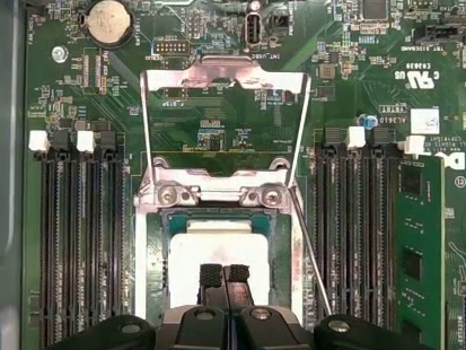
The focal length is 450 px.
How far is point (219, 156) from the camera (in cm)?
20.5
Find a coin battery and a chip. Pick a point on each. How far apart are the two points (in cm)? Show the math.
Coin battery: pixel (111, 24), depth ≈ 20.2 cm
Chip: pixel (185, 254), depth ≈ 19.5 cm
Offset across the image ≈ 10.7 cm
Depth offset = 20.2 − 19.5 = 0.7 cm
Straight-line distance = √(offset across the image² + depth offset²) = √(10.7² + 0.7²) = 10.7 cm
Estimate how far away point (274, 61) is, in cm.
20.6
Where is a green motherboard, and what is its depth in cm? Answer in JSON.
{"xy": [349, 60], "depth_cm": 20.6}
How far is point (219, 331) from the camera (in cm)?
10.2
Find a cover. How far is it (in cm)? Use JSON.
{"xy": [225, 76], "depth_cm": 19.9}
